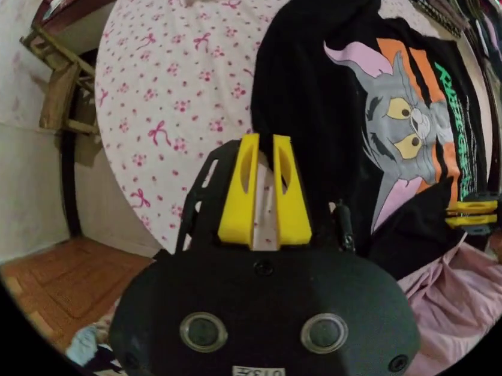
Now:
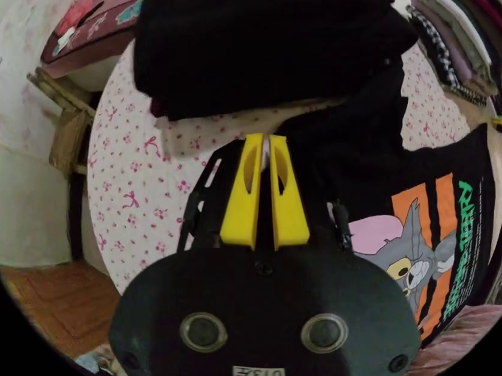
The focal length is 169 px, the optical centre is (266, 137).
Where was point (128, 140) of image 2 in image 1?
[151, 6]
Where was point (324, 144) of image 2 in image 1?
out of view
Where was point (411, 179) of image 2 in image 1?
[389, 36]
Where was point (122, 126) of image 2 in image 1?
[145, 1]
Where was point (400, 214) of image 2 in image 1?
[386, 57]
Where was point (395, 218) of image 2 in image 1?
[382, 57]
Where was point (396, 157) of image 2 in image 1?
[370, 14]
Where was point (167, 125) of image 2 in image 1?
out of view
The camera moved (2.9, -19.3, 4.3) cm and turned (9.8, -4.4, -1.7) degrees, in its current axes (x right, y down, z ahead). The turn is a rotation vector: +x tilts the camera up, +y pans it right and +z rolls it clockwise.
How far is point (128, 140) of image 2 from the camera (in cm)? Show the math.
Same point in image 1: (151, 6)
Lens distortion: too large to triangulate
Estimated depth ≈ 19.7 cm
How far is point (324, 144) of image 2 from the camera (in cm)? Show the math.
Same point in image 1: out of view, so can't triangulate
Estimated depth ≈ 18.6 cm
